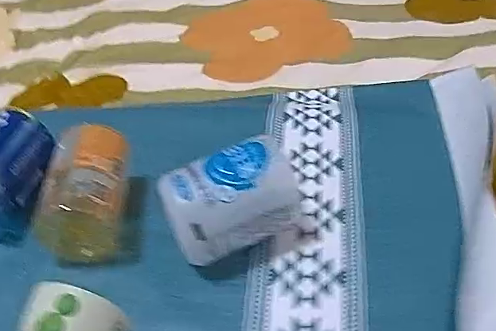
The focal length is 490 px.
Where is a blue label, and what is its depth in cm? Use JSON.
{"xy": [238, 166], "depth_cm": 28.1}
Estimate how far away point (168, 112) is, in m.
0.403
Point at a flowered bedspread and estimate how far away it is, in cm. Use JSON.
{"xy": [247, 10], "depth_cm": 83.2}
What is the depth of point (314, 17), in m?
0.808
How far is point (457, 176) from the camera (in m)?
0.347
